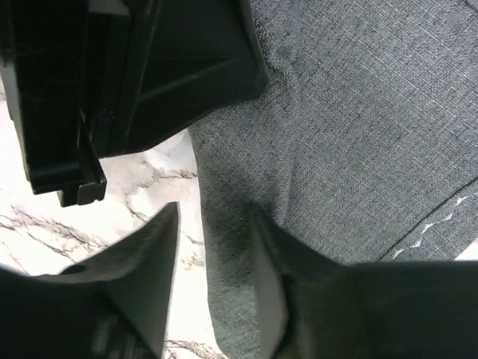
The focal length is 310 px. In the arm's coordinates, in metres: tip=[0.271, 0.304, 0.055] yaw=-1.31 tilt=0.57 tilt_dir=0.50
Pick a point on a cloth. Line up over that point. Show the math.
Cloth: at (356, 150)
Spot straight below the gripper: (217, 201)
Gap right in the picture ≈ 0.072 m
Gap up in the picture ≈ 0.020 m
Picture right, in the arm's axes = (cos(yaw), sin(yaw)) = (cos(-1.31), sin(-1.31)) = (0.258, -0.966)
Picture up, in the arm's axes = (-sin(yaw), cos(yaw)) = (0.966, 0.258)
Move = gap right * picture right + gap up * picture up = 0.072 * (0.258, -0.966) + 0.020 * (0.966, 0.258) = (0.038, -0.064) m
Goal = tip + move = (0.271, 0.304) + (0.038, -0.064) = (0.309, 0.240) m
Distance to move = sqrt(0.038^2 + (-0.064)^2) = 0.074 m
Lined up before the move (within 0.02 m)? 0.074 >= 0.02, so no
